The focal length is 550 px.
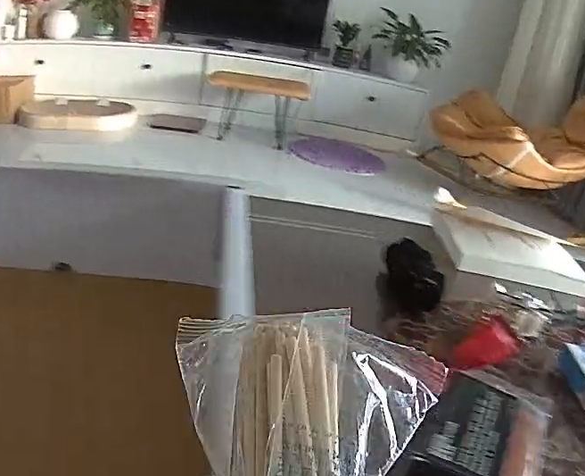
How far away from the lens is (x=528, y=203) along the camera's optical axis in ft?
8.79

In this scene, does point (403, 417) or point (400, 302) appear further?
point (400, 302)

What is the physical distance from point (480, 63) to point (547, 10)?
0.55 meters

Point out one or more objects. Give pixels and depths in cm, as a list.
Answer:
- white-walled bin [238, 253]: 37.7 cm

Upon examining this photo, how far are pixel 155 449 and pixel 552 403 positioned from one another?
35.7 centimetres

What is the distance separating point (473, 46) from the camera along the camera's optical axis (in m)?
2.97

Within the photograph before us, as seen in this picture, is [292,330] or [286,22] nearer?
[292,330]

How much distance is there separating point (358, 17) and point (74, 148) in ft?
5.43

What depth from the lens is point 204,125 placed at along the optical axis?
9.370 feet

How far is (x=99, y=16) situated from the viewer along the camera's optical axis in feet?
9.07

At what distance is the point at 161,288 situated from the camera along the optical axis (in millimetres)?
497

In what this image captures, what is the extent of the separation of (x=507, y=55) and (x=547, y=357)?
2.93 metres

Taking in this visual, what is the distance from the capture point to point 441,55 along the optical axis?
298.8 centimetres

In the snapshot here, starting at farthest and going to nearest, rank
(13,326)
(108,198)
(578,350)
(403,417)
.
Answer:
(578,350) → (108,198) → (13,326) → (403,417)

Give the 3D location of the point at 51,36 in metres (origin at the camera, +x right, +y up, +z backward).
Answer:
(-1.302, 1.180, -2.725)

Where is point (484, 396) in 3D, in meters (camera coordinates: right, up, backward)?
(0.141, -0.111, -0.372)

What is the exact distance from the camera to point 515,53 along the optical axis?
2809 mm

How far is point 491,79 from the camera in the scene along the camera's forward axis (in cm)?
306.6
